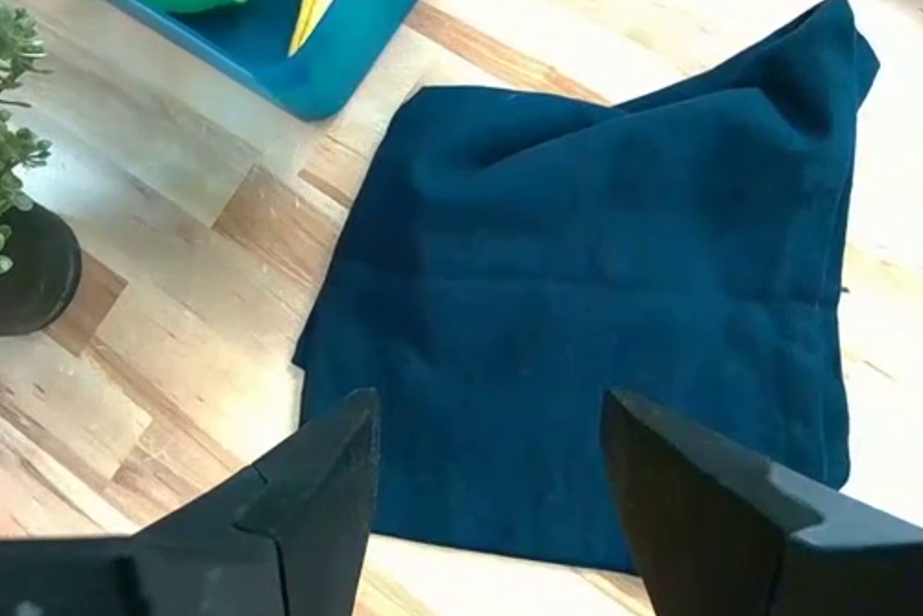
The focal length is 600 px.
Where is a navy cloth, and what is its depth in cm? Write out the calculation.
Pixel: (596, 293)
Opposite edges: (336, 254), (843, 292)
Size in the image = √((843 − 336)² + (292 − 254)²) = 508 px
Physical size ≈ 21.6 cm
Depth = focal length × physical size ÷ size in the image = 600 × 21.6 ÷ 508 = 25.5 cm
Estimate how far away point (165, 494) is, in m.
0.275
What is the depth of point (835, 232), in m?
0.247
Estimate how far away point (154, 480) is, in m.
0.276
